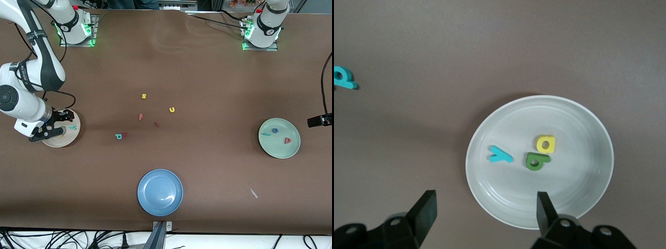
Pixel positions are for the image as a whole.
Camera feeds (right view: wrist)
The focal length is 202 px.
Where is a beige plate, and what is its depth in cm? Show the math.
Pixel: (578, 155)
Opposite edges: (467, 181), (610, 140)
Size in the image = √((610 - 467)² + (181 - 140)²) = 149 px
Physical size ≈ 19.7 cm
Distance = focal length · physical size / size in the image = 202 · 19.7 / 149 = 26.7 cm
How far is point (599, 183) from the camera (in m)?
0.28
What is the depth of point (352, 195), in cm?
31.3
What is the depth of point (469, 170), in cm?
27.4
